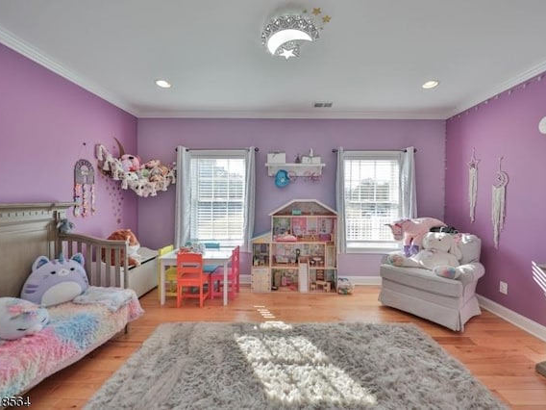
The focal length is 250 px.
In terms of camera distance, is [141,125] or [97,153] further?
[141,125]

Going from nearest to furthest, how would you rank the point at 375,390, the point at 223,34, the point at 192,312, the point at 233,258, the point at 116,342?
1. the point at 375,390
2. the point at 223,34
3. the point at 116,342
4. the point at 192,312
5. the point at 233,258

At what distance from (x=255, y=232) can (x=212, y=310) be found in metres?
1.27

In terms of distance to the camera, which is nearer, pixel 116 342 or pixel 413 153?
pixel 116 342

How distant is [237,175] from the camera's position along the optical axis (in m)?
3.86

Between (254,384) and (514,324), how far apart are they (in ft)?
8.97

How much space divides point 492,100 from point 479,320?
247cm

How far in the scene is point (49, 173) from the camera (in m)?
2.55

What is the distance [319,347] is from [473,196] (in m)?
2.66

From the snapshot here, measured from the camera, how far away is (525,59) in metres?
2.19

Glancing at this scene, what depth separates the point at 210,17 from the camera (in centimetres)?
182

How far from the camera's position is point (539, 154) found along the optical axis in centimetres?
228

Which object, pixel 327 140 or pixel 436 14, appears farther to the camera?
pixel 327 140

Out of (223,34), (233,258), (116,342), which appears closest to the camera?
(223,34)

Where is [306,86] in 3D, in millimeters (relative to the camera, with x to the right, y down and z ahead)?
(380, -1330, 2840)

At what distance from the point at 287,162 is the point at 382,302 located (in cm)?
225

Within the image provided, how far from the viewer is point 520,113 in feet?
8.12

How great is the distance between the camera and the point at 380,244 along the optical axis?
3.76m

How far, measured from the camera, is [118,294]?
228 centimetres

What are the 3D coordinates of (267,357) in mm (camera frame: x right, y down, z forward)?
(-35, 1211, 2030)

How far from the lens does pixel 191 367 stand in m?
1.94

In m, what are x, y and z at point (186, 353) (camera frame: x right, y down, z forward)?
(-0.70, 1.21, 2.11)

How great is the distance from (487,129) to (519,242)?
133cm
